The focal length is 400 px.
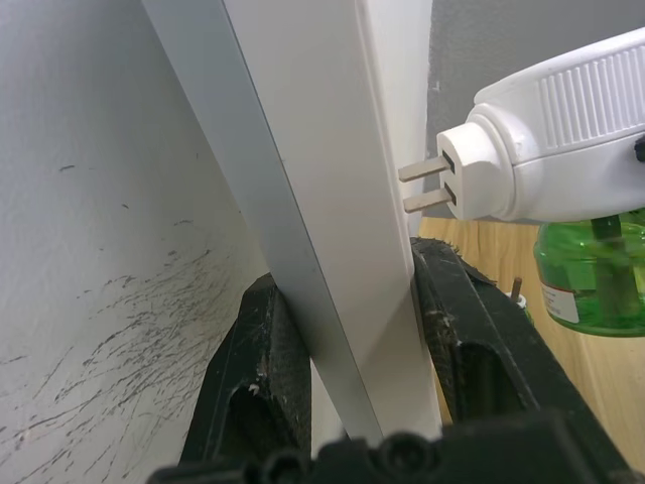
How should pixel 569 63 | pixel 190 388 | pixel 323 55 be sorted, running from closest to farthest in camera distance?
pixel 323 55, pixel 569 63, pixel 190 388

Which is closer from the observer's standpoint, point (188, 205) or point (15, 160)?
point (15, 160)

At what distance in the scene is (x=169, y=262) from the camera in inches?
3.83

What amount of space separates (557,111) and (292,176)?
0.200 ft

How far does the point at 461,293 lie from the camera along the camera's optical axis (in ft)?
0.223

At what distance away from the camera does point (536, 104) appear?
8.7 cm

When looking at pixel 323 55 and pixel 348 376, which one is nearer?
pixel 323 55

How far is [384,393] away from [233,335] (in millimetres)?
41

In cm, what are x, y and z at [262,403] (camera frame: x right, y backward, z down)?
(-1.0, -6.4, 2.6)

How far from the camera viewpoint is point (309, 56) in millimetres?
60

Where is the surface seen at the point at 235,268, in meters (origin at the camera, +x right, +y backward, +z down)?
(-0.027, -0.122, 0.008)

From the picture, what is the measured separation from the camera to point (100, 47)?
74 mm

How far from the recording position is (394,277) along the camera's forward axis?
77 mm

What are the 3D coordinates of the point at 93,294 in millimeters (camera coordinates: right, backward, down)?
(-48, -81, 11)

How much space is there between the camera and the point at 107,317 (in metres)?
0.085

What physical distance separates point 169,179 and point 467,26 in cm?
51.5

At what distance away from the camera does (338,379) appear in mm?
93

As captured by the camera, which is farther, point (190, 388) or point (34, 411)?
point (190, 388)

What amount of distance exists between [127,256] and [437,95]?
53.0 cm

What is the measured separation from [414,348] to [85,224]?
0.238ft

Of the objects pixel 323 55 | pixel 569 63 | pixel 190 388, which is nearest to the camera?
pixel 323 55

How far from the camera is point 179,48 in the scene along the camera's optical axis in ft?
0.202
